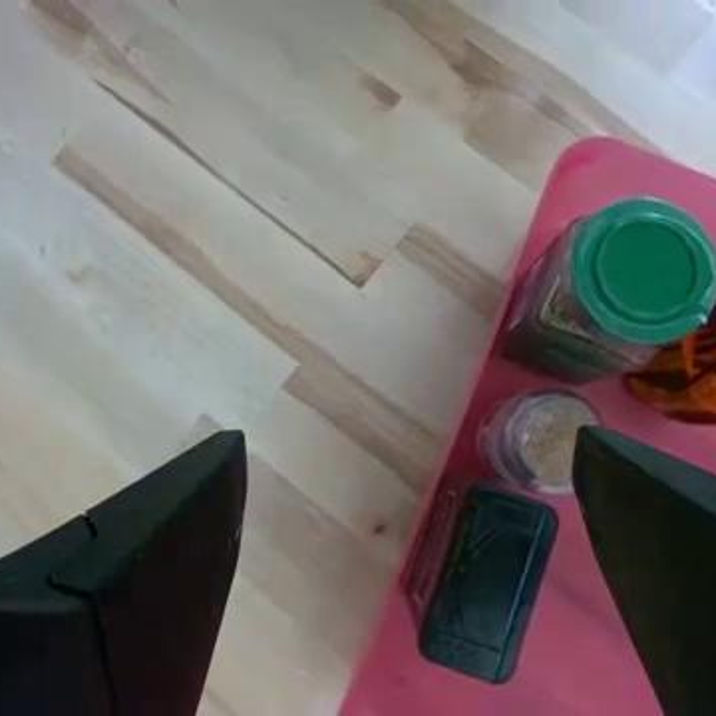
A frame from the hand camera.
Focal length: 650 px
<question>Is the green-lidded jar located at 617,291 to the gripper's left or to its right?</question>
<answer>right</answer>
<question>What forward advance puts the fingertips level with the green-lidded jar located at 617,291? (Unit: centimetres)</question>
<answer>8</answer>
